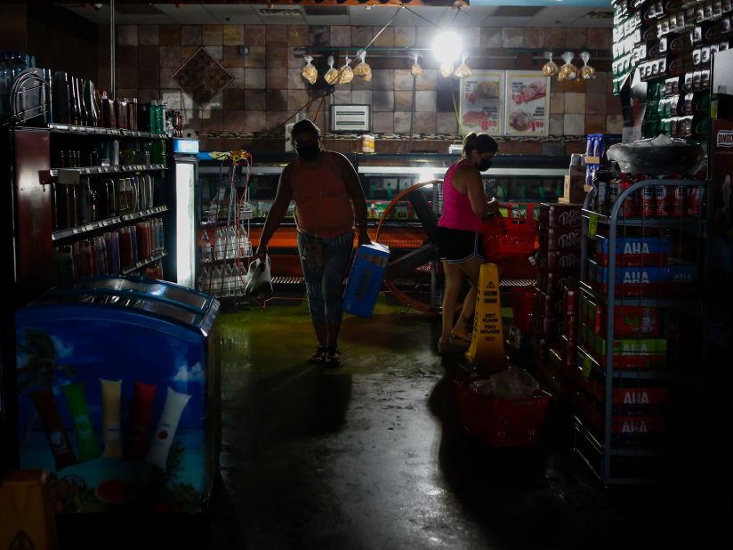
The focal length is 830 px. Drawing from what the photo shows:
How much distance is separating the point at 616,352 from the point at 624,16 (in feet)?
10.3

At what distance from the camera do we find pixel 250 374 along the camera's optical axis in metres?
6.23

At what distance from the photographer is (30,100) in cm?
424

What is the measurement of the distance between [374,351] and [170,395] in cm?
359

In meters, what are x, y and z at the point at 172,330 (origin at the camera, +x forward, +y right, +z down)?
(3.53, -0.83, 0.24)

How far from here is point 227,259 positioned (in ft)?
29.7

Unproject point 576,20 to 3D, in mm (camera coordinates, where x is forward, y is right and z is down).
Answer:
(12497, 3146, -3814)

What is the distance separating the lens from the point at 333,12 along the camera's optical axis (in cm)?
1212

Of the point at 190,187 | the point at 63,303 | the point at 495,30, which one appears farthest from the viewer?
the point at 495,30

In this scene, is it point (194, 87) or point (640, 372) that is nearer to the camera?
point (640, 372)

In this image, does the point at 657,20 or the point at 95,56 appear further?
the point at 95,56

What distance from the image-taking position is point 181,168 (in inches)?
308

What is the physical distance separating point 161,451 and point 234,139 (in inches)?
406

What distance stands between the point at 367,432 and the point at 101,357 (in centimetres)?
189

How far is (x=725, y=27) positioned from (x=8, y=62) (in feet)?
12.7

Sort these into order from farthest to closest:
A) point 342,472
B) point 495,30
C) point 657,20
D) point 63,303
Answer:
point 495,30 > point 657,20 > point 342,472 > point 63,303

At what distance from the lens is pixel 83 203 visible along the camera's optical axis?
218 inches

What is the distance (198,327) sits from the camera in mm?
3637

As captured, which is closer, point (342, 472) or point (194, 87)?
point (342, 472)

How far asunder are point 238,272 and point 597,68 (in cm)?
734

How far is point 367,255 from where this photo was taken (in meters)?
7.20

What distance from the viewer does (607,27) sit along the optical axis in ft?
42.9

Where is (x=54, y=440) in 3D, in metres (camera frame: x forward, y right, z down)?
(3.56, -1.36, 0.72)
